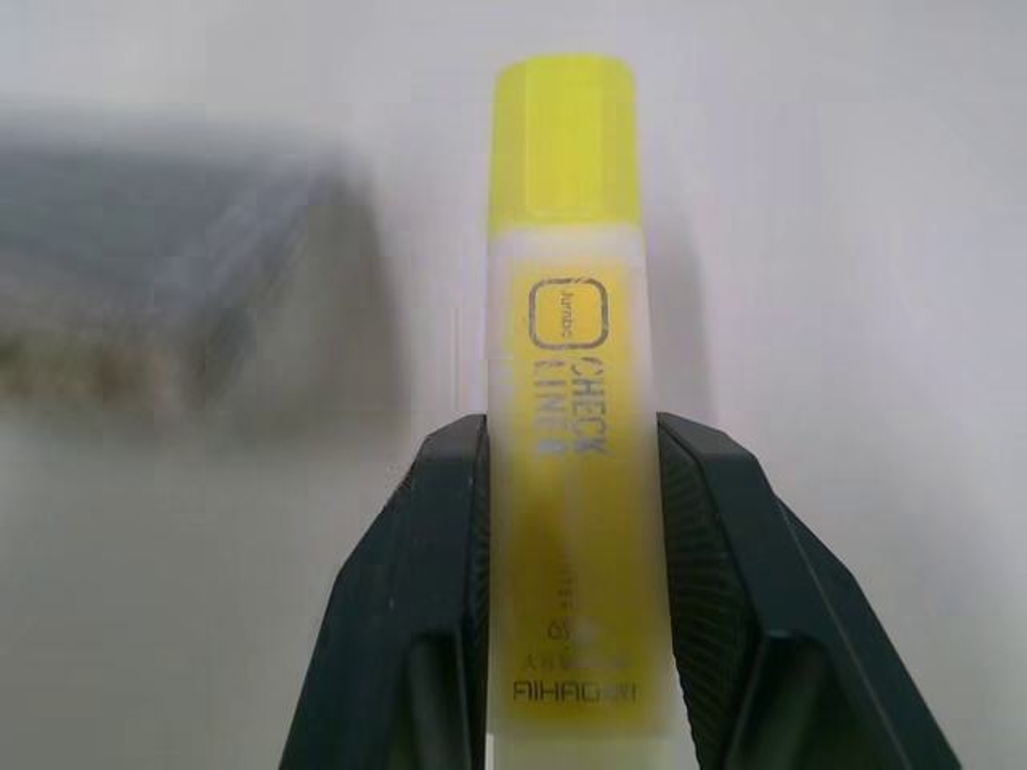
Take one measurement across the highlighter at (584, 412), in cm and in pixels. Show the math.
True size ≈ 2.3 cm
Edge pixels: (488, 412), (654, 412)
Size in the image = 654 - 488 = 166 px
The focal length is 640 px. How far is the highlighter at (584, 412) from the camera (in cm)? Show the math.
Distance from the camera = focal length · true size / size in the image = 640 · 2.3 / 166 = 8.9 cm
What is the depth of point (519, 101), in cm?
10.3
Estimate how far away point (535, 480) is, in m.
0.08
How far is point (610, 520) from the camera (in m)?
0.08
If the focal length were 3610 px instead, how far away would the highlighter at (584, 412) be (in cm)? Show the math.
Distance from the camera = focal length · true size / size in the image = 3610 · 2.3 / 166 = 50.0 cm
